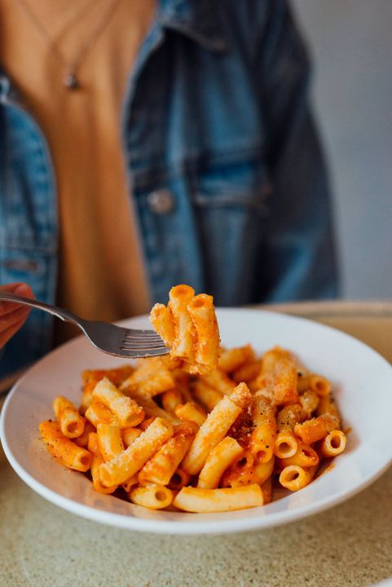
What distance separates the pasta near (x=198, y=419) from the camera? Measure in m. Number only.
0.583
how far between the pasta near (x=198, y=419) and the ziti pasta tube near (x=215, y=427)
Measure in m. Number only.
0.030
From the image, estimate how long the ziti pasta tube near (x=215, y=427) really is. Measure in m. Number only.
0.061
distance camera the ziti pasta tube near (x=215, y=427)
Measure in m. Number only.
0.554
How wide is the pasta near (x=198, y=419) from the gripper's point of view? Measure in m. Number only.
0.177
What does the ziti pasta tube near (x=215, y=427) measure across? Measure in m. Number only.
0.014
